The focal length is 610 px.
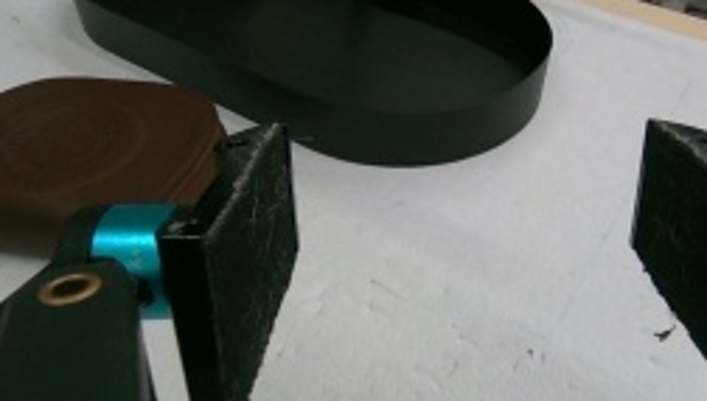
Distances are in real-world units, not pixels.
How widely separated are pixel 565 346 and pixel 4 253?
0.209 meters

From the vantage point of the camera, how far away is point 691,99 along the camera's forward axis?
305mm

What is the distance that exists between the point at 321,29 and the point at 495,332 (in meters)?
0.228

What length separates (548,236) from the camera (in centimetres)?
23.8

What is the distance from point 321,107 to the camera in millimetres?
263

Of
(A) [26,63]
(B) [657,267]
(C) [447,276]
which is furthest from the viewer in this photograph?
(A) [26,63]

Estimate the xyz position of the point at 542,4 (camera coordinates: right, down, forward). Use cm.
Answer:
(12.5, -12.9, 38.8)

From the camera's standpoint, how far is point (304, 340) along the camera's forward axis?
0.686 feet

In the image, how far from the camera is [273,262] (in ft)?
0.324

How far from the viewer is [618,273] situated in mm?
223

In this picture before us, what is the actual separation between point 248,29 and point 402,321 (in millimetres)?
226

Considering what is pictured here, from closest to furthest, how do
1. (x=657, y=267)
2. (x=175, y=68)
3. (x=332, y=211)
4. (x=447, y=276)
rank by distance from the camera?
(x=657, y=267), (x=447, y=276), (x=332, y=211), (x=175, y=68)

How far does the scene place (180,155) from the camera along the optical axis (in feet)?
0.788

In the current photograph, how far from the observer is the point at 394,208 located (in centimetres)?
25.4

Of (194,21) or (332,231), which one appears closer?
(332,231)

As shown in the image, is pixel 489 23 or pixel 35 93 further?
pixel 489 23

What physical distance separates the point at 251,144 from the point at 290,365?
12.1cm

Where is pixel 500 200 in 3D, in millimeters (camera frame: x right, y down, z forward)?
(63, 0, 255)

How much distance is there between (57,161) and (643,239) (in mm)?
212

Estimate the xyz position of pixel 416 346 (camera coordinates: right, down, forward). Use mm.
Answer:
(22, 49, 205)

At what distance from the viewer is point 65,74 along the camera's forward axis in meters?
0.337

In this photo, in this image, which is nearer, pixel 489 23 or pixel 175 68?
pixel 175 68

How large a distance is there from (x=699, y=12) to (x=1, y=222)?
1.973 meters
